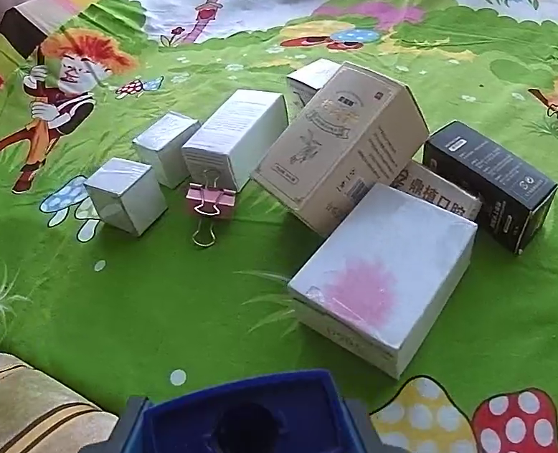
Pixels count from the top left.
Is it the case that point (503, 165) is closer to the camera than point (308, 57)?
a: No b: Yes
b: Yes
Is it the case that point (402, 94) is closer to the camera than point (216, 91)?
a: No b: Yes
b: Yes
Is it the case that point (375, 87) is closer to the camera than point (452, 375)?
a: Yes b: No
b: No
Depth to point (491, 156), please.
a: 124 millimetres b: 250 millimetres
b: 250 millimetres
